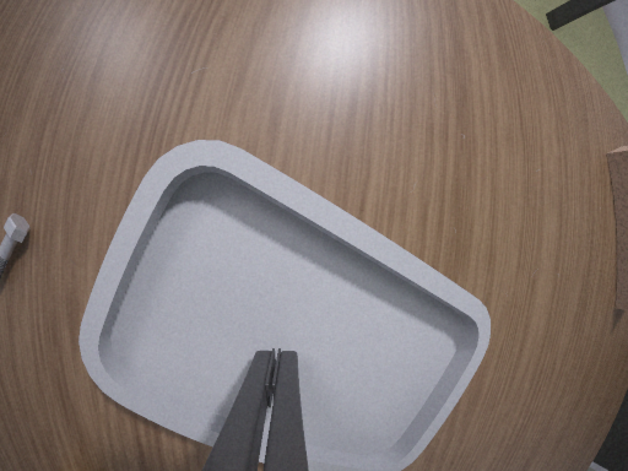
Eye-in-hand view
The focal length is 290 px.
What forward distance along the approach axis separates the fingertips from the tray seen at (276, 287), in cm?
~0.8 centimetres

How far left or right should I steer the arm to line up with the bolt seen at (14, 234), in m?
left by 0.091 metres

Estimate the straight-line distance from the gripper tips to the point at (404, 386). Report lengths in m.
~0.056 metres

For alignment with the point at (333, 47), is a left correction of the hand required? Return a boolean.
false

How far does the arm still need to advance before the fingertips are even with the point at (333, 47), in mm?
~24 millimetres

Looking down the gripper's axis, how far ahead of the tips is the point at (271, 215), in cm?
~1.0 centimetres

